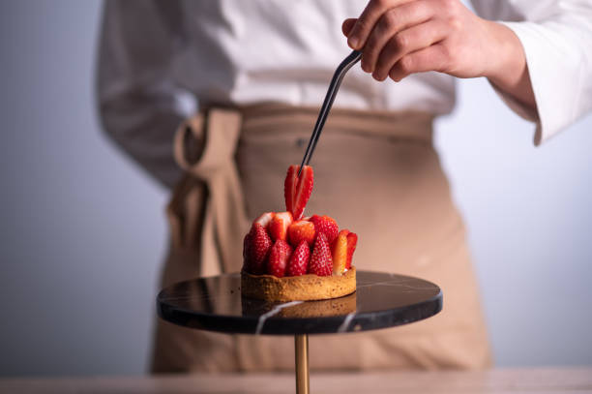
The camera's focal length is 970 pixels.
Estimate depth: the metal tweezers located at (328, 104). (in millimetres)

approximately 711mm

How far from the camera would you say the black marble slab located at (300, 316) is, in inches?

approximately 24.1in

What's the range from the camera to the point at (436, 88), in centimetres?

approximately 95.2cm

